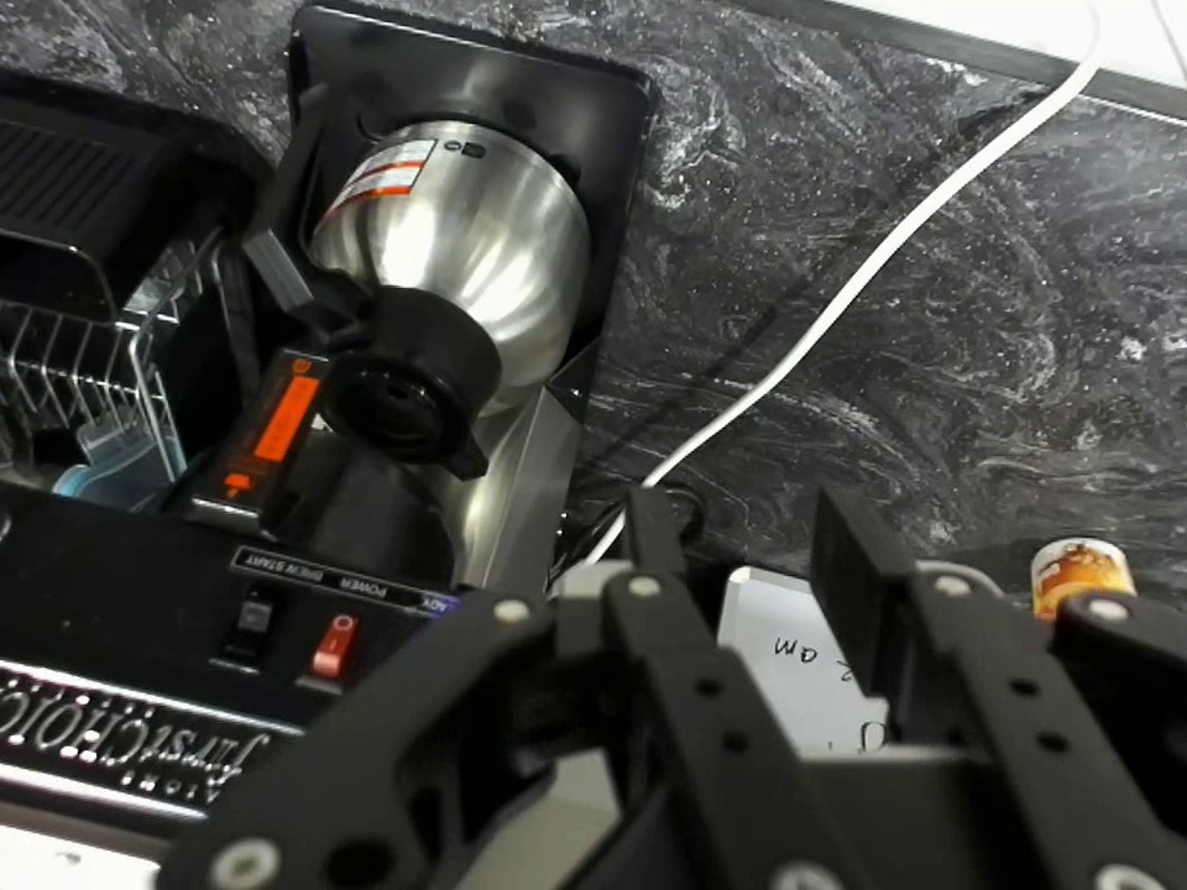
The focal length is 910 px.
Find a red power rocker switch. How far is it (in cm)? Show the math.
Position in the image: (334, 644)
Edge pixels: (322, 679), (345, 614)
Apparent span = sqrt((345 - 322)^2 + (679 - 614)^2) = 69 px
Real span: about 2.3 cm
Depth = focal length * real span / apparent span = 910 * 2.3 / 69 = 30.3 cm
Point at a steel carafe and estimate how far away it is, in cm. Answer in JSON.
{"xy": [469, 228], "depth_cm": 51.0}
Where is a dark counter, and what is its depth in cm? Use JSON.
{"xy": [1013, 372], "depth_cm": 64.3}
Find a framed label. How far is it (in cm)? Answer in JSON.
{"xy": [66, 728], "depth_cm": 27.0}
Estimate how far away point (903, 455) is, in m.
0.733
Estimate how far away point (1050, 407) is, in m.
0.663
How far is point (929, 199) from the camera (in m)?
0.530
